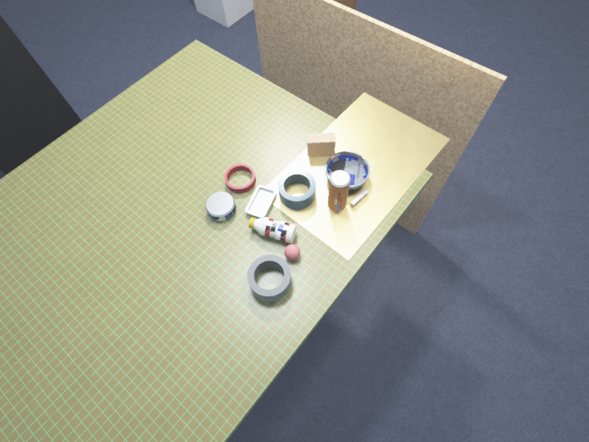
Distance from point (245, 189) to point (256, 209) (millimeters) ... 75 mm
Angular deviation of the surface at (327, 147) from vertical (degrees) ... 0°
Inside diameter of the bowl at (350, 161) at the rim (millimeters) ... 121 mm
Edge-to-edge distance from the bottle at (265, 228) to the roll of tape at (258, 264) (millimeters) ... 55 mm
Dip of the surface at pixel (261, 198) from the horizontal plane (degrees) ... 1°
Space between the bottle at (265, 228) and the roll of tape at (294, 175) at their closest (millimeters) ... 60 mm
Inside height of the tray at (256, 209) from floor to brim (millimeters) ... 9 mm
